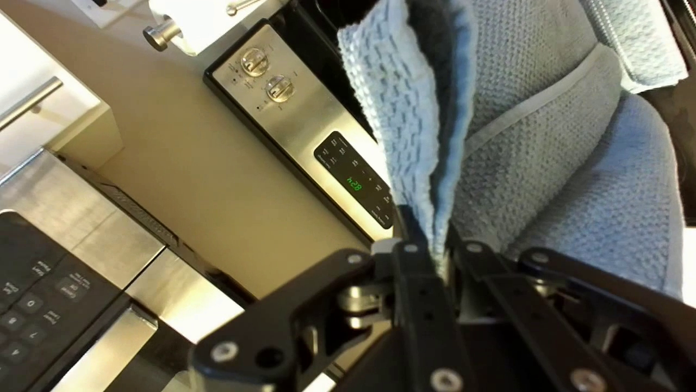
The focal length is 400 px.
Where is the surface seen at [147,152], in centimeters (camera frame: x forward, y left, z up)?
(75.4, 38.3, 8.3)

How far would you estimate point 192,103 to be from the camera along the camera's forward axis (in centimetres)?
78.9

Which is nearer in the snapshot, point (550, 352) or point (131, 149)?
point (550, 352)

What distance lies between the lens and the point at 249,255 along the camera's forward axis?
804 mm

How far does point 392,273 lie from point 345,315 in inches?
0.77

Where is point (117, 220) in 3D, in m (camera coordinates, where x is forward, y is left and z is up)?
(0.410, 0.239, -0.025)

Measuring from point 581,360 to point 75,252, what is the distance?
17.69 inches

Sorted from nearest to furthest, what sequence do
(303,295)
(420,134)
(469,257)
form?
(303,295) < (469,257) < (420,134)

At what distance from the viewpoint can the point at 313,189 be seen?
2.726ft

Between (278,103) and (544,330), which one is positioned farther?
(278,103)

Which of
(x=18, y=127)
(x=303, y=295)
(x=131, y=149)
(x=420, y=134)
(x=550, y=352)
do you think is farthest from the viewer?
(x=131, y=149)

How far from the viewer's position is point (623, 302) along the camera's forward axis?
10.0cm

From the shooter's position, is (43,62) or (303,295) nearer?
(303,295)

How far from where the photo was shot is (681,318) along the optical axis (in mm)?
94

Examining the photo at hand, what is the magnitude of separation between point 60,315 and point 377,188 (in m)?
0.598

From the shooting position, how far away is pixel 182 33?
625mm

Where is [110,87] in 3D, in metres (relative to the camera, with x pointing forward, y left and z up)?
(0.740, 0.445, 0.201)

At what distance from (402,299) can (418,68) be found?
0.279ft

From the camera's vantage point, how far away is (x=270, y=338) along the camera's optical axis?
0.088 m

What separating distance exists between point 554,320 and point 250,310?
0.070 metres

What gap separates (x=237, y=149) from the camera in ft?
2.671

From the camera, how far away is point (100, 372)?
15.40 inches

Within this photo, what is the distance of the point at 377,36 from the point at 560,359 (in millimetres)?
120
